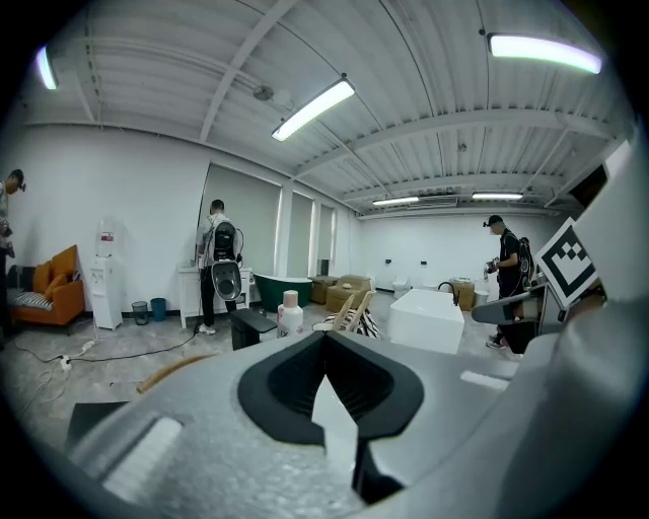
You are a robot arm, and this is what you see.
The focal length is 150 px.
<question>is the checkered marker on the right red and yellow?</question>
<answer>no, it's black and white</answer>
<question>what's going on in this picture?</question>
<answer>a fisheye view past a gripper of a big white-walled room with furniture, tubs and a few people standing around, some wearing backpacks.</answer>
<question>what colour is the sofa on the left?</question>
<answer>orange</answer>
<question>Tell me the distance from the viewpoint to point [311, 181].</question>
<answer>3.50m</answer>
